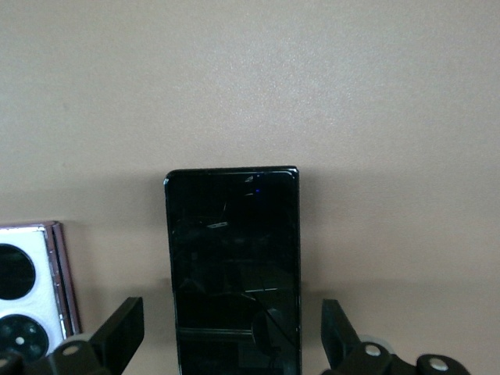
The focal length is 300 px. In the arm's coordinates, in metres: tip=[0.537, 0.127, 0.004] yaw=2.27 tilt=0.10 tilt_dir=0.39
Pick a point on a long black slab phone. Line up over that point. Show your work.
Long black slab phone: pixel (233, 269)
Going straight down, the gripper lands at: (233, 305)
Offset right in the image ≈ 0.001 m
Offset up in the image ≈ 0.021 m
Image right, in the arm's axes = (cos(yaw), sin(yaw)) = (cos(2.27), sin(2.27)) = (-0.644, 0.765)
Image up, in the arm's axes = (-sin(yaw), cos(yaw)) = (-0.765, -0.644)
Move = offset right · image right + offset up · image up = 0.001 · (-0.644, 0.765) + 0.021 · (-0.765, -0.644) = (-0.017, -0.013) m
Target = tip + move = (0.537, 0.127) + (-0.017, -0.013) = (0.520, 0.114) m
Length of the move = √((-0.017)² + (-0.013)²) = 0.021 m
Lined up to begin with (within 0.02 m)? 0.021 ≥ 0.02, so no
